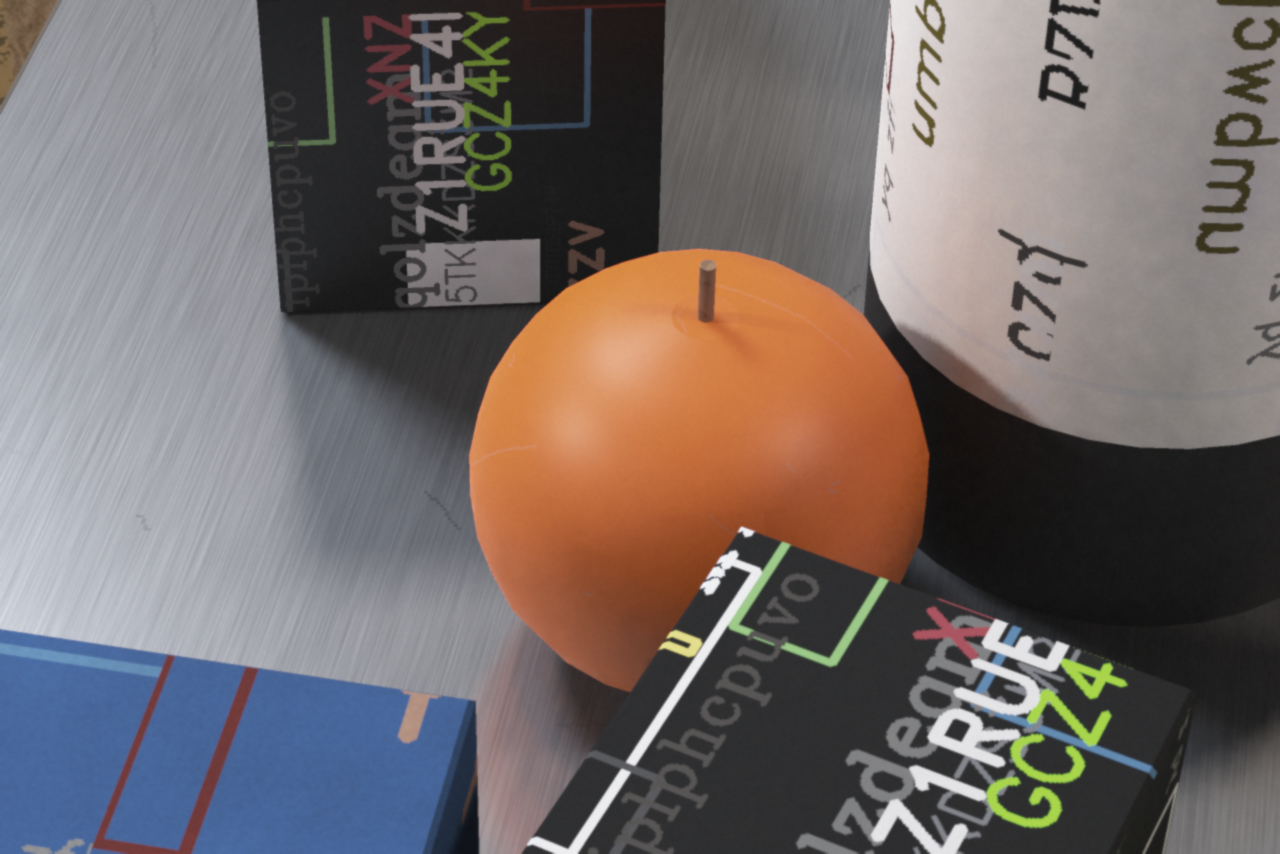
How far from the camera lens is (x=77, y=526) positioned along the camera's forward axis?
0.538 meters

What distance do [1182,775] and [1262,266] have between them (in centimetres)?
8.3

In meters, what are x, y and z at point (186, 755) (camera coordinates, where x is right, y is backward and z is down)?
(-0.056, -0.406, 0.041)

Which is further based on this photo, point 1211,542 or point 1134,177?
point 1211,542

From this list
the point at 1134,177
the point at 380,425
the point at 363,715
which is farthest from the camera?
the point at 380,425

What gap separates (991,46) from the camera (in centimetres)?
46.4

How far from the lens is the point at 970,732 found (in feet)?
1.332

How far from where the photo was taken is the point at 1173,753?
0.411 m

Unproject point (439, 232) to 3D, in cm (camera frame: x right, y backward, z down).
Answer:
(-3.5, -56.7, -3.4)

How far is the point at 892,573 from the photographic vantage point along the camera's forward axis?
0.490 meters

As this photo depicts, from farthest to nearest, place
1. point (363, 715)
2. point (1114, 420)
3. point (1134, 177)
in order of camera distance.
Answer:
point (1114, 420) > point (1134, 177) > point (363, 715)

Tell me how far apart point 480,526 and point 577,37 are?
0.304 feet

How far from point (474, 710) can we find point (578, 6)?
6.34 inches

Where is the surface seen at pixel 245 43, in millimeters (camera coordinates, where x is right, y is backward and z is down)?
(-77, -635, -75)

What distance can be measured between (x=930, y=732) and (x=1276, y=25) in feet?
0.368

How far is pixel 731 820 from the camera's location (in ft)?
1.296

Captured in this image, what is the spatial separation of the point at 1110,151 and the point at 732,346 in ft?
0.202

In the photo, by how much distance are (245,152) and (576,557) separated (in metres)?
0.165

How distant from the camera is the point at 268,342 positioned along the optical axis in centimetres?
57.2

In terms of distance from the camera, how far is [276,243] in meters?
0.566

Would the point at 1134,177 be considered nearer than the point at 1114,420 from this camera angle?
Yes

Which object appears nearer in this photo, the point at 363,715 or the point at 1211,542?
the point at 363,715

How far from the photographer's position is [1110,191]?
46.7 cm
